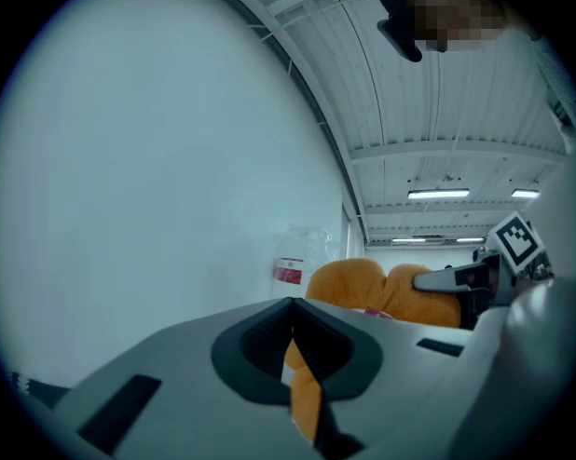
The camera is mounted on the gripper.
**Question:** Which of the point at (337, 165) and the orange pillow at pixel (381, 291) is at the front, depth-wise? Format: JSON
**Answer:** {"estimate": "orange pillow at pixel (381, 291)"}

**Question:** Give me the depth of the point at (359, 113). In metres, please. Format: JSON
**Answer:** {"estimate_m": 1.210}

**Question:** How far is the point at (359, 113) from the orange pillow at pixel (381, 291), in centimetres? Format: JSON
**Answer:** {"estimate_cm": 186.5}

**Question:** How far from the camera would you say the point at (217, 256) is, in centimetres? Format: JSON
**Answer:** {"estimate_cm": 44.5}

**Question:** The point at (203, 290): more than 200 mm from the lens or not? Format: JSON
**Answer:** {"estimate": true}

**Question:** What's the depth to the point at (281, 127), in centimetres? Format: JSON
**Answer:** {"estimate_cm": 77.3}

